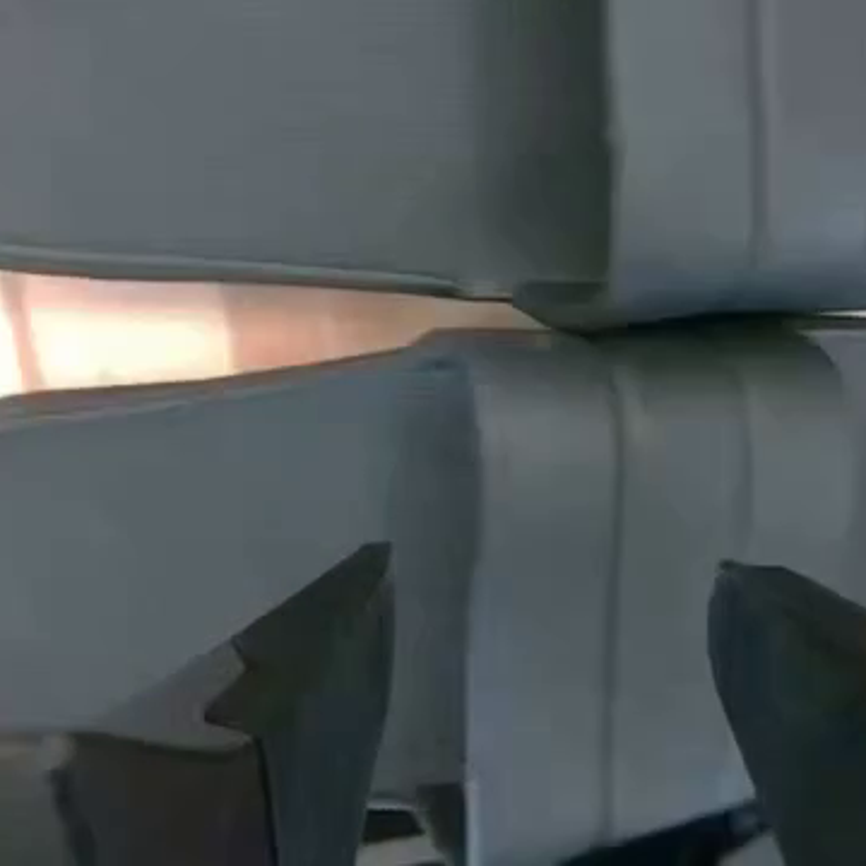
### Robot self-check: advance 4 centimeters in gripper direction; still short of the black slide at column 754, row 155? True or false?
false

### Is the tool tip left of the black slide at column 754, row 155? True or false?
true

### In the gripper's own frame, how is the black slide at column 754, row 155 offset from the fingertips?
right by 2.8 centimeters / up by 5.4 centimeters / forward by 2.0 centimeters

